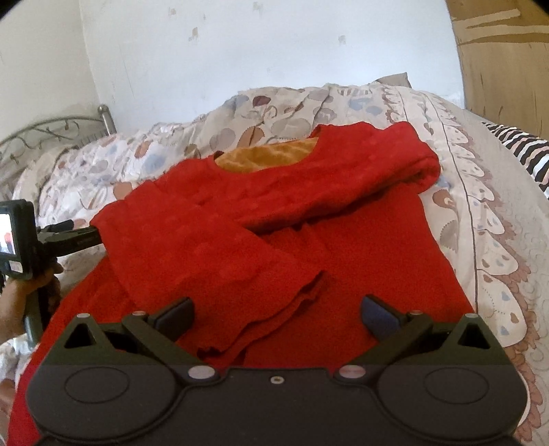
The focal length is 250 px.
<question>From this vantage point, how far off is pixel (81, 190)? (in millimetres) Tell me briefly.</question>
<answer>From the viewpoint of this photo, pixel (81, 190) is 491 mm away.</answer>
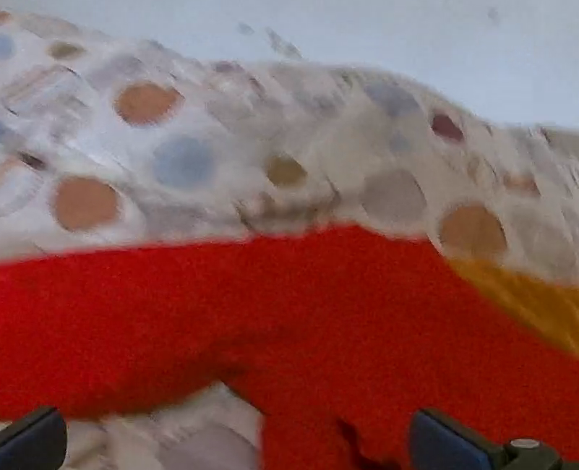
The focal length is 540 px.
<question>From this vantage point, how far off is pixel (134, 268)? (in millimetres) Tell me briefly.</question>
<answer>From the viewpoint of this photo, pixel (134, 268) is 291 mm away.</answer>
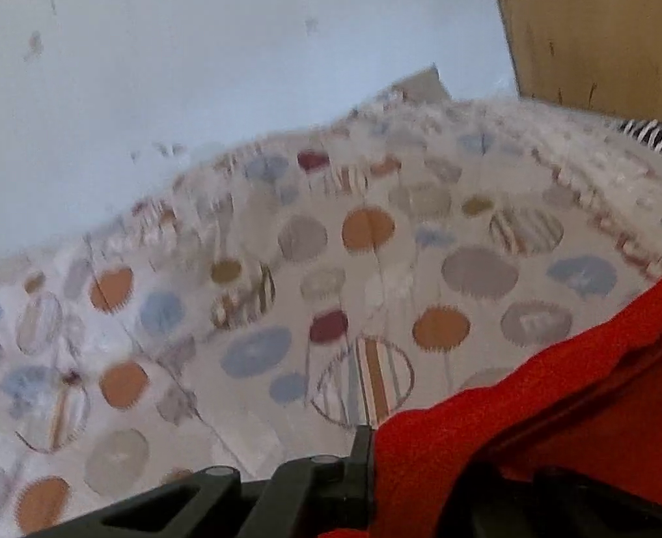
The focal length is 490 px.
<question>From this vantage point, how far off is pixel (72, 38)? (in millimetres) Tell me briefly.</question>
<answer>From the viewpoint of this photo, pixel (72, 38) is 1106 mm away.</answer>
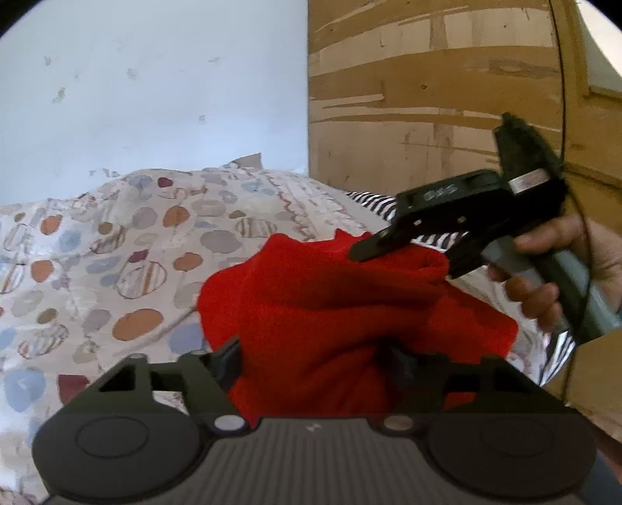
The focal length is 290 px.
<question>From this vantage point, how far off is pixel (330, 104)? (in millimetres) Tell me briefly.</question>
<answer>From the viewpoint of this photo, pixel (330, 104) is 1263 mm away.</answer>
